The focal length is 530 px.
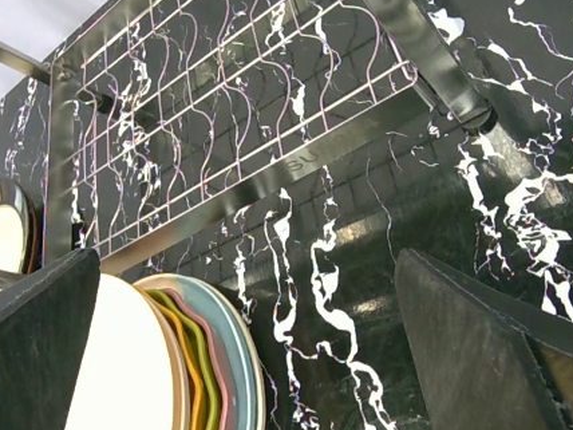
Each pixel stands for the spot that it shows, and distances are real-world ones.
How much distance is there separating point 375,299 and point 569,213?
125mm

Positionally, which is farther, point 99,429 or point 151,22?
point 151,22

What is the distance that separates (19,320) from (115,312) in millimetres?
275

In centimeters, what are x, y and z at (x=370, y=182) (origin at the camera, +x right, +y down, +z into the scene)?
(5.9, -2.3, 37.8)

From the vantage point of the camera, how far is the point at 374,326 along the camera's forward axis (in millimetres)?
347

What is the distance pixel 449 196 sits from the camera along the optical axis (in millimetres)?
341

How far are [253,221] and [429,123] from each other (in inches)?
6.22

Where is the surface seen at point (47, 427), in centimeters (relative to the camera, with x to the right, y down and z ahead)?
(-5.1, 4.6, 11.1)

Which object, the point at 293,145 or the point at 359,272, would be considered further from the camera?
the point at 293,145

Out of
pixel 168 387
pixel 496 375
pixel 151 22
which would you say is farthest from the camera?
pixel 151 22

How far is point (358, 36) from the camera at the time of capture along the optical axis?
42.2 centimetres

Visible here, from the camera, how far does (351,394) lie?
1.128 feet

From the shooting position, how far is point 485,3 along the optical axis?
1.192 ft

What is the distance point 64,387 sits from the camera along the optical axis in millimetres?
122

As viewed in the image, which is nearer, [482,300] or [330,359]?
[482,300]

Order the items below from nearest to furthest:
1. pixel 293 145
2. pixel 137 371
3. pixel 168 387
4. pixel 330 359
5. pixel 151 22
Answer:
1. pixel 168 387
2. pixel 137 371
3. pixel 330 359
4. pixel 293 145
5. pixel 151 22

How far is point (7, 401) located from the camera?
0.302 ft

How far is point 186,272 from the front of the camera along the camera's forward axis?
46.3cm

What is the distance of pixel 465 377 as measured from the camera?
0.345 feet

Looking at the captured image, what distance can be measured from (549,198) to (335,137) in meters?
0.126

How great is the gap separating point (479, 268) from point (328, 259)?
0.105 meters

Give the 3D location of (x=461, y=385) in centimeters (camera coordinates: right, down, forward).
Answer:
(3.5, 3.4, 10.8)

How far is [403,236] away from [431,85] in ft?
0.337
